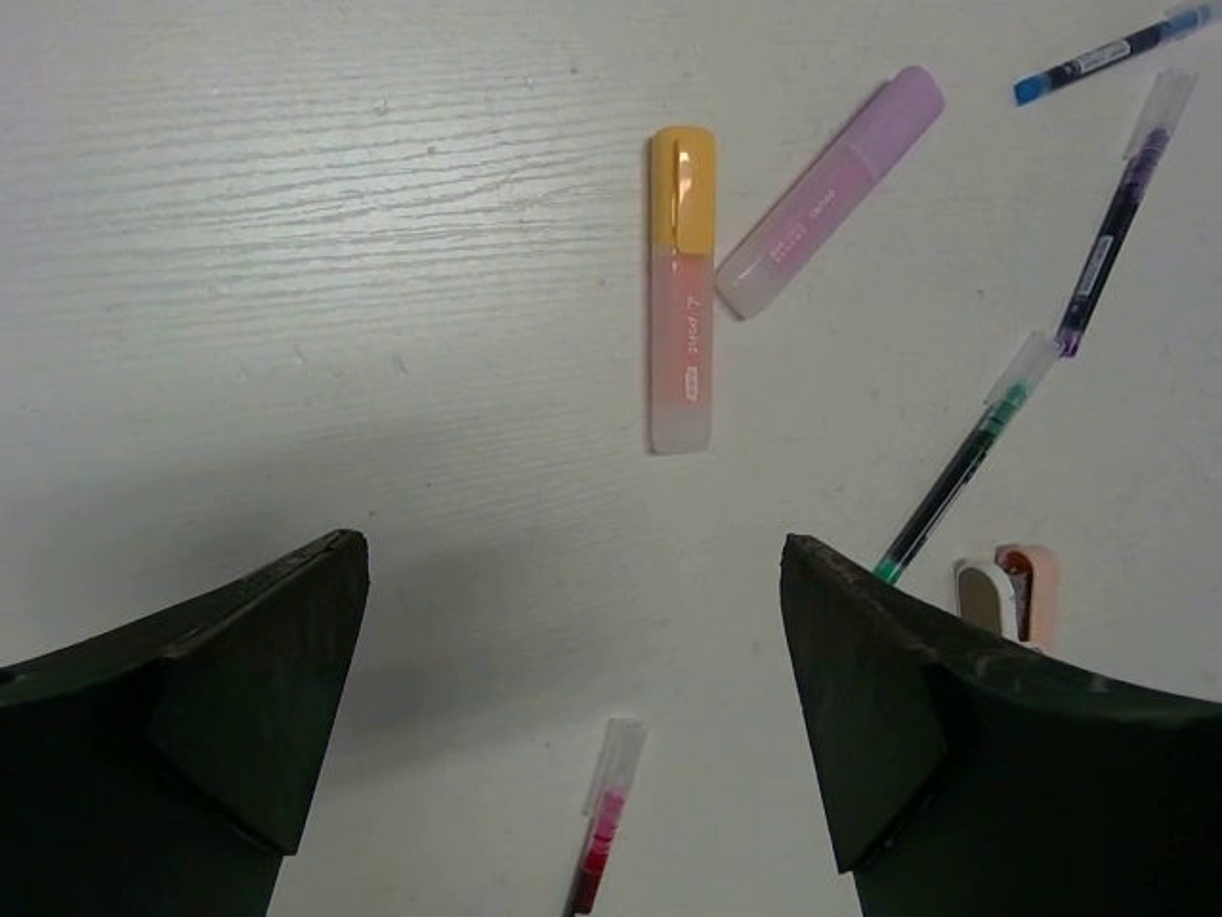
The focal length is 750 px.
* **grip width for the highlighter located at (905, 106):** 2 cm.
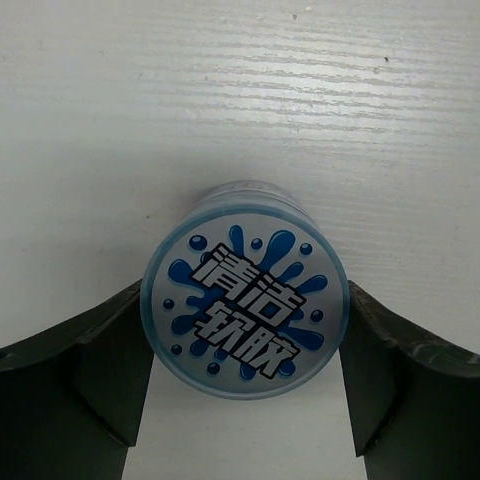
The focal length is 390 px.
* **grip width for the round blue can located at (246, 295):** 6 cm.
